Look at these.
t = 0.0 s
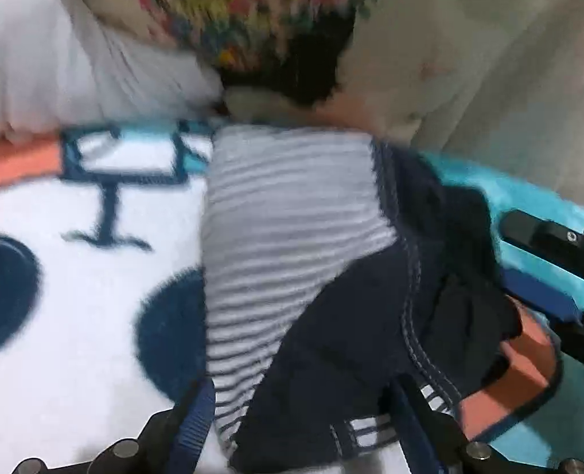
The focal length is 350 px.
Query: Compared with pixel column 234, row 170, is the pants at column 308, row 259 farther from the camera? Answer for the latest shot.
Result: No
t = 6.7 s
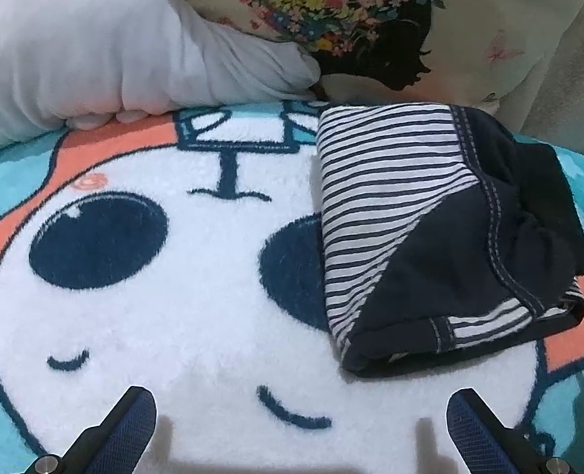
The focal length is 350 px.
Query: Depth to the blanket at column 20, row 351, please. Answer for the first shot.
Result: 12.7 cm
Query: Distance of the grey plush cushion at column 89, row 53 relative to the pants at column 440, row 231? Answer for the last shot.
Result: 29.5 cm
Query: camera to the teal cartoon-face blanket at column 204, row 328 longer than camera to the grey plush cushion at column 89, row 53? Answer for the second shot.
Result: No
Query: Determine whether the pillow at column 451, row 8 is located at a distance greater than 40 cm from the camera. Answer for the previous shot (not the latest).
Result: No
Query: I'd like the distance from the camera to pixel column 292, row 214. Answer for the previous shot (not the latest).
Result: 15.6 cm
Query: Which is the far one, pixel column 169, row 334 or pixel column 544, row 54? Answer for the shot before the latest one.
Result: Pixel column 544, row 54
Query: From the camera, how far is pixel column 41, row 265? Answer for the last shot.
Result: 19.0 cm
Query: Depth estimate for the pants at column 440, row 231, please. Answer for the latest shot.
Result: 15.5 cm
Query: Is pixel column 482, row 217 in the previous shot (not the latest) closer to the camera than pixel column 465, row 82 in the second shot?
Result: Yes
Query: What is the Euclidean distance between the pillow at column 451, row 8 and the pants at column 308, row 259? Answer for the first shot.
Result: 20.3 cm
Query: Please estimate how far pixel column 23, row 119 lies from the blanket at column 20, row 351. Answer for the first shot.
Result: 19.7 cm
